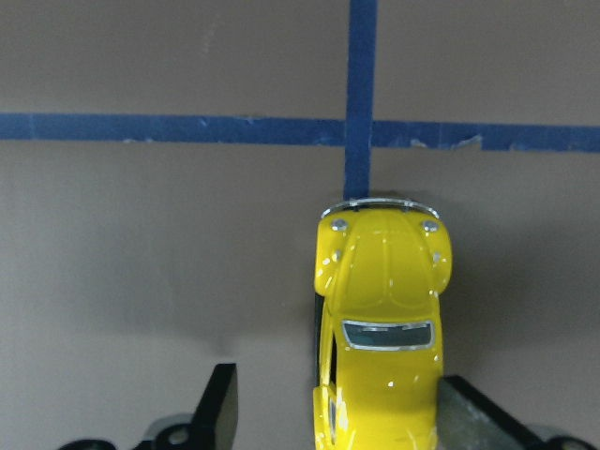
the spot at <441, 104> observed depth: 0.162 m.
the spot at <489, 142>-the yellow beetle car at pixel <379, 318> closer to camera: The yellow beetle car at pixel <379, 318>.
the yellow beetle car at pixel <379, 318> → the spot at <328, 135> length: 0.069 m.
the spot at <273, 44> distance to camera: 0.158 m.
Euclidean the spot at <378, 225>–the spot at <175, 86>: 0.089 m.
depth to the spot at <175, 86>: 0.159 m.
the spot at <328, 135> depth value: 0.163 m.
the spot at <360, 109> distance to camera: 0.162 m.
